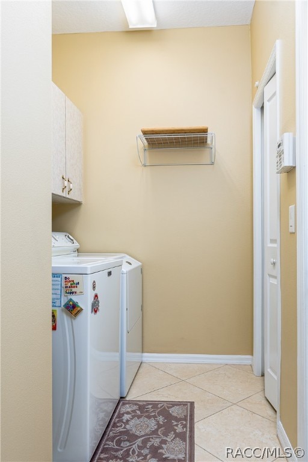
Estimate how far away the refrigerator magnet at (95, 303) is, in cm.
165.7
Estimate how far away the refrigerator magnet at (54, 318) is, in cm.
159.0
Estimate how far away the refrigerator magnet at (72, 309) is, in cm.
156.5
